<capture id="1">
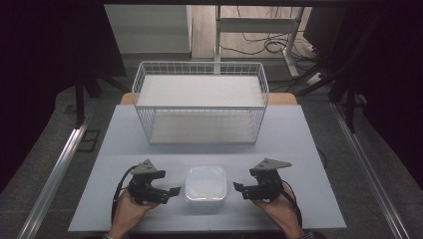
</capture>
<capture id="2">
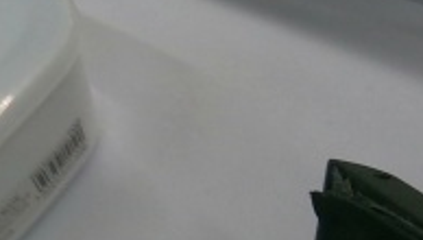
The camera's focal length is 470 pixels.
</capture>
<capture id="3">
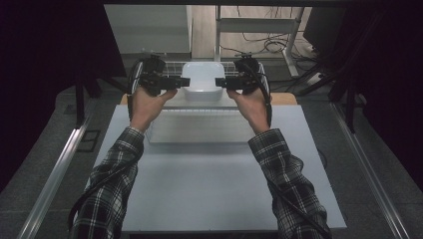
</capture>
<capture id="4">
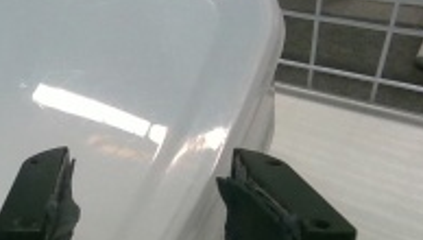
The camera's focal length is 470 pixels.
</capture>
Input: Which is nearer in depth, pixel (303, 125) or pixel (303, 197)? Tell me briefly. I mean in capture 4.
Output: Pixel (303, 197) is nearer.
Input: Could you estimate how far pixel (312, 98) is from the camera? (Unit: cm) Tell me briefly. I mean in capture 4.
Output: 21.9 cm.
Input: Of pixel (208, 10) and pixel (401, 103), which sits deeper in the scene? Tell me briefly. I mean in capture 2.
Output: Probably pixel (208, 10).
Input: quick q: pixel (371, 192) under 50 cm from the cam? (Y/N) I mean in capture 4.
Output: Y.
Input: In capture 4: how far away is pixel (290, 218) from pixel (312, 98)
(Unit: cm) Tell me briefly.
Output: Somewhere around 14.5 cm.
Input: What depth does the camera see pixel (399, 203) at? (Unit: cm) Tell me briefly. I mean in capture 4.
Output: Roughly 18.2 cm from the viewpoint.
